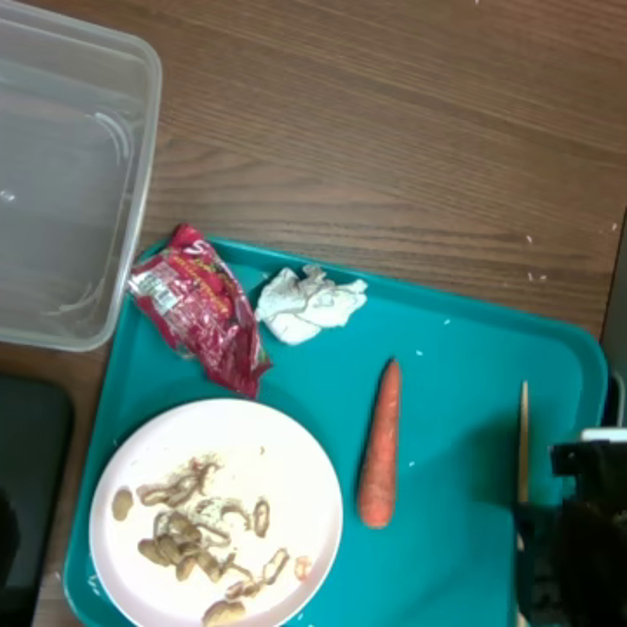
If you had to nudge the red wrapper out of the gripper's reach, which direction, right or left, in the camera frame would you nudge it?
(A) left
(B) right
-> A
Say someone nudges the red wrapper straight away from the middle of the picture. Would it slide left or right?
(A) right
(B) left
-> B
